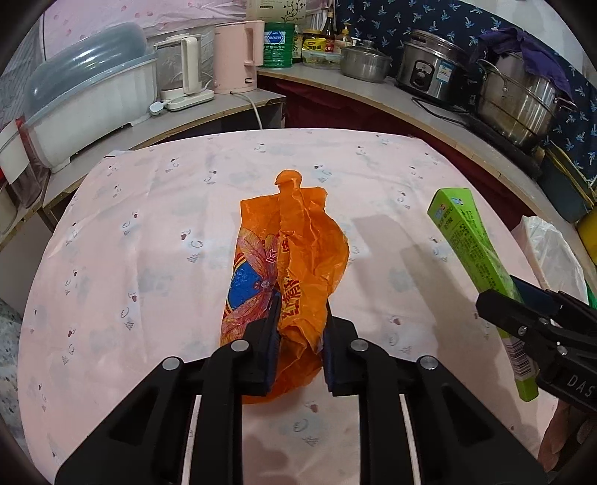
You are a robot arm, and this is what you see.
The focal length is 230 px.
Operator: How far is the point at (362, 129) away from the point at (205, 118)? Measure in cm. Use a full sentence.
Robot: The vector from the point at (362, 129) to the point at (205, 118) has a length of 41.3 cm.
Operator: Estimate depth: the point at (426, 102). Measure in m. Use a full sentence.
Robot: The point at (426, 102) lies at roughly 0.560 m from the camera.
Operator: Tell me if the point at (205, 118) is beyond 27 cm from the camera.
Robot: yes
